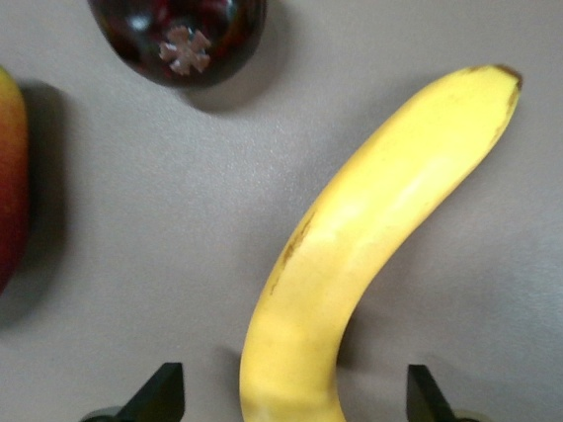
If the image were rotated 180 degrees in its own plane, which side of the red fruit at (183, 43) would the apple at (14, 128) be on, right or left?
right
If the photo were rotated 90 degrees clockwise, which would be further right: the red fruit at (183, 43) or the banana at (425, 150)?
the red fruit
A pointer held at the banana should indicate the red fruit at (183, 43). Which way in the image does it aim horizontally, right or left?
left
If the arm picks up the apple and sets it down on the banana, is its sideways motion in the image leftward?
no
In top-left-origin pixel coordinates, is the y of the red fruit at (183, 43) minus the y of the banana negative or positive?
negative
